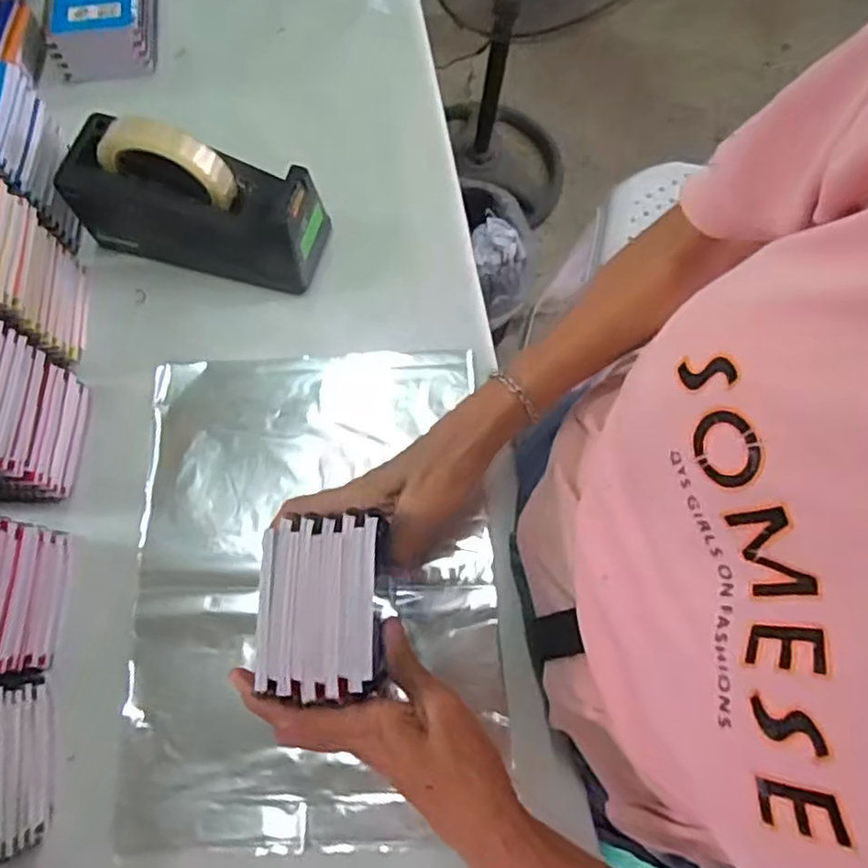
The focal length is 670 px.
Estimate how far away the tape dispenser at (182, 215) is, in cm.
54.3
